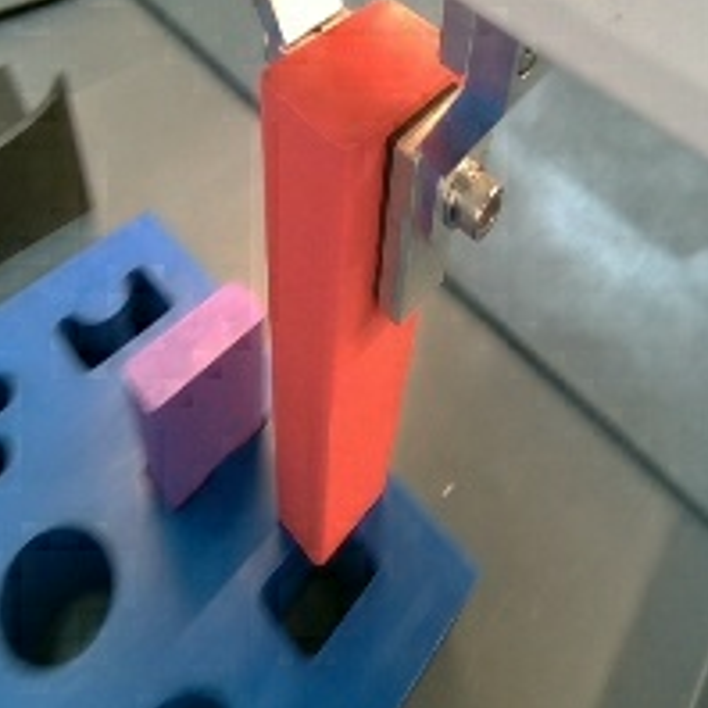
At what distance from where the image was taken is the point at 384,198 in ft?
0.405

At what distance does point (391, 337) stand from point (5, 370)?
190 mm

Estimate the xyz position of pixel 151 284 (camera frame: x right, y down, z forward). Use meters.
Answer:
(-0.107, -0.028, 0.290)

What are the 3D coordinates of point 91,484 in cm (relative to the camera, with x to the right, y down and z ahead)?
(-10.9, 4.1, 22.6)

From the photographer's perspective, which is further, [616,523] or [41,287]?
[616,523]

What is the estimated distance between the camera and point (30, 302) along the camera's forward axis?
0.883ft

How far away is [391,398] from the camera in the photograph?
18.7cm

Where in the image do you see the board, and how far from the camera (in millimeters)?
(420, 609), 218 millimeters

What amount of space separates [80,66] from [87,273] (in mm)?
259

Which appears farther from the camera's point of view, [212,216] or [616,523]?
[212,216]

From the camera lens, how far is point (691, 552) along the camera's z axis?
0.303 meters

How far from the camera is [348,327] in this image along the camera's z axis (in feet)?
0.473

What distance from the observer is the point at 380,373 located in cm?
17.1

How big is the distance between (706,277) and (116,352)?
0.317 m

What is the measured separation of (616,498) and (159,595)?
24.3 centimetres

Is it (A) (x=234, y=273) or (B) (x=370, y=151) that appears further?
(A) (x=234, y=273)

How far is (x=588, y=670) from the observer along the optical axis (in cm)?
26.4

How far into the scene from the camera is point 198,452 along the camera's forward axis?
21.9 centimetres
